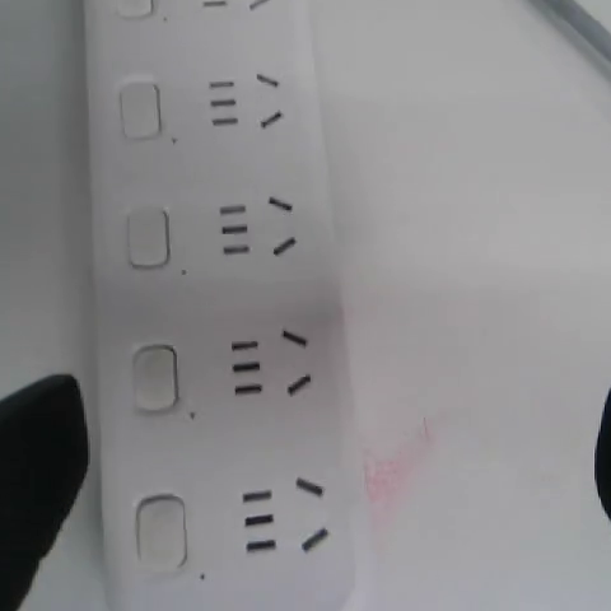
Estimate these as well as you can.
Would the small white push switch seen at x=162, y=516 mostly fit inside a crop of the image's left half?
yes
Which border of the image, left or right, is nearer to the small white push switch seen at x=162, y=516?
left
After turning the picture upside down, would the small white push switch seen at x=162, y=516 end up nearer the bottom edge than the power strip seen at x=227, y=406?
no
